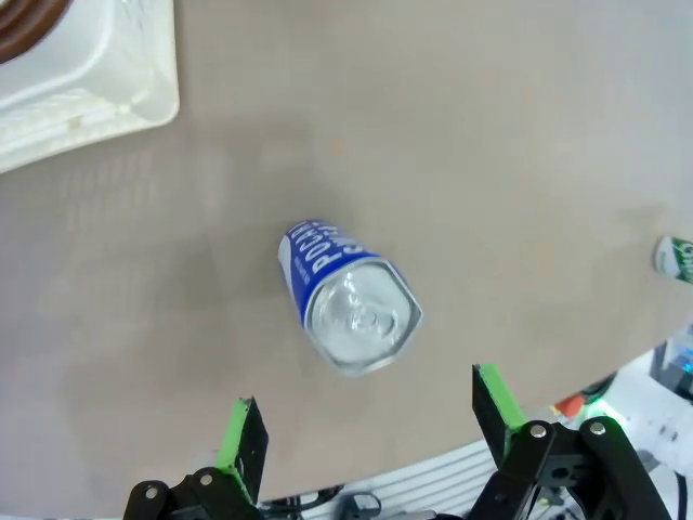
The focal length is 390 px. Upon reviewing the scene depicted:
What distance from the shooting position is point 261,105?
0.26 meters

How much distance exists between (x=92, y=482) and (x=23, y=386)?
122 mm

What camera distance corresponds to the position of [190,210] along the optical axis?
26.3 centimetres

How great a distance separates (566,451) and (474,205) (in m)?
0.26

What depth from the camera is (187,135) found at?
24.8 centimetres

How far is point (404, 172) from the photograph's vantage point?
296mm

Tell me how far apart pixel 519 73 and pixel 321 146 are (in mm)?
195

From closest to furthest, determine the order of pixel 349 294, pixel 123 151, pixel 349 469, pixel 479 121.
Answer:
pixel 349 294 → pixel 123 151 → pixel 479 121 → pixel 349 469

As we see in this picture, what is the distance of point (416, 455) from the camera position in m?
0.38

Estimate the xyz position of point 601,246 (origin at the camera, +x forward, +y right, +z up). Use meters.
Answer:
(0.374, 0.274, 0.038)

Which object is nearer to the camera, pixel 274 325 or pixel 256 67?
pixel 256 67

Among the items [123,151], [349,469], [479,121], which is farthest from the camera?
[349,469]

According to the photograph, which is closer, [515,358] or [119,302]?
[119,302]

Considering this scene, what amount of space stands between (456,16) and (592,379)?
0.45m

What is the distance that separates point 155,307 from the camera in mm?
273

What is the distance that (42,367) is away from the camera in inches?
10.10

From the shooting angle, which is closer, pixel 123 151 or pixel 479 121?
pixel 123 151

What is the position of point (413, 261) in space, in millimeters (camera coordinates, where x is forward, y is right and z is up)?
(318, 48, 16)

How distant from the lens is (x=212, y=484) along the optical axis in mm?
89

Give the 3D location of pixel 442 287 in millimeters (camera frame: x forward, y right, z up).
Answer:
(332, 76, -6)

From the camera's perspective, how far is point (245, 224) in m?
0.28

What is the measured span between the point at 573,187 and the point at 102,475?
54.9cm

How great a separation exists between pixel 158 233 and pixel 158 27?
0.15m
